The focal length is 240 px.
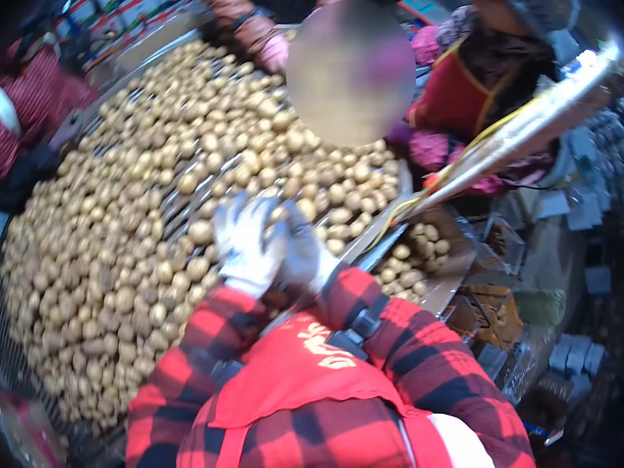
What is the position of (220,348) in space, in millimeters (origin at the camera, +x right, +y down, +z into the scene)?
(-129, 159, 291)

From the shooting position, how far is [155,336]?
1.329ft

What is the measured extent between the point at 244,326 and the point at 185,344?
94 millimetres

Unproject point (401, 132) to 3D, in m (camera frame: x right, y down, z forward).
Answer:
(0.228, -0.264, 0.546)

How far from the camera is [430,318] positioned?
0.317 meters

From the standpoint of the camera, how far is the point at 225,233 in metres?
0.343

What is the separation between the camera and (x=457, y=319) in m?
0.904

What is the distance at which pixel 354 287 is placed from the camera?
345 mm

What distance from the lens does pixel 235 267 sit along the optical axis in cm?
33.2

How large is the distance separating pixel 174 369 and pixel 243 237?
0.222 meters

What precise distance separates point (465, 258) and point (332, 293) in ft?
2.050

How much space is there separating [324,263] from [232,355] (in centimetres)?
20.0

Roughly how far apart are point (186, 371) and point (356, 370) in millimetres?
231

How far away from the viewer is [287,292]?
0.521 metres

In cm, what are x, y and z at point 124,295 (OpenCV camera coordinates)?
(-40.6, 12.5, 38.7)

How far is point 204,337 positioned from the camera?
0.936 ft

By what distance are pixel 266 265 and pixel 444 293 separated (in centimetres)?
61.3

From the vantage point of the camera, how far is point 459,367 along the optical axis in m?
0.193
